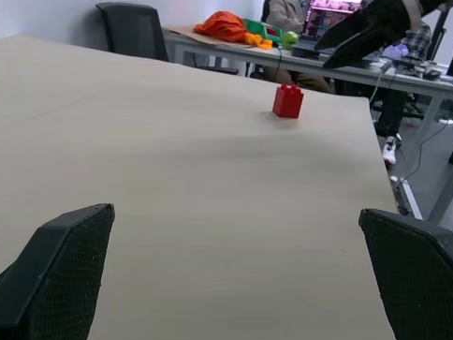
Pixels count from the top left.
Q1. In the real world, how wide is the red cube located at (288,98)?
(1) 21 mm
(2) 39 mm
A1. (2) 39 mm

